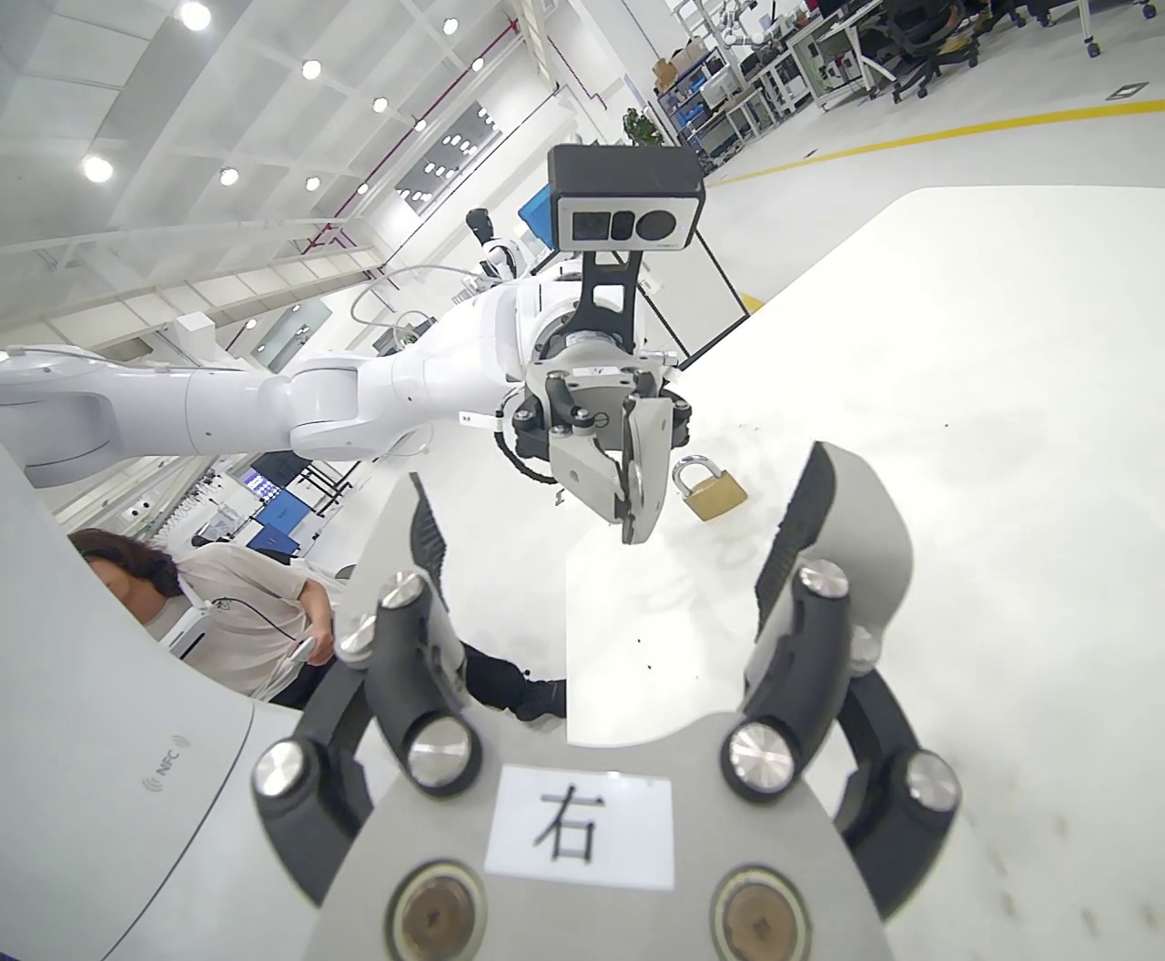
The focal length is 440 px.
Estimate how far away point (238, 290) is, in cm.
489.1
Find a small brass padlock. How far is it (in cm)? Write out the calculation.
Location: (717, 491)
Endpoints: (686, 503), (722, 470)
Apparent span = √((722 - 686)² + (503 - 470)²) = 49 px
Actual span ≈ 4.1 cm
Depth = focal length × actual span / apparent span = 440 × 4.1 / 49 = 36.8 cm
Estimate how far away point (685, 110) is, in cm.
463.6
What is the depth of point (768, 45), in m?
3.87
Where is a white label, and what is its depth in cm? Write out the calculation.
Location: (560, 825)
Endpoints: (493, 818), (673, 835)
Apparent span = √((673 - 493)² + (835 - 818)²) = 181 px
Actual span ≈ 2.2 cm
Depth = focal length × actual span / apparent span = 440 × 2.2 / 181 = 5.3 cm
